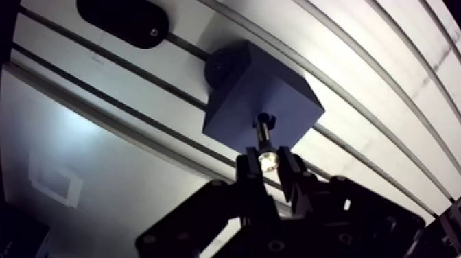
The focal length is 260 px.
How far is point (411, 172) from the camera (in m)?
0.33
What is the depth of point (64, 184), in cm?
35.2
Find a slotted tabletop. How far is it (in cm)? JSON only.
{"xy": [383, 89], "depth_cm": 26.1}
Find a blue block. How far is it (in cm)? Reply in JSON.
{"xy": [240, 96], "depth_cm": 20.0}
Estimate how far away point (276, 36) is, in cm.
24.0
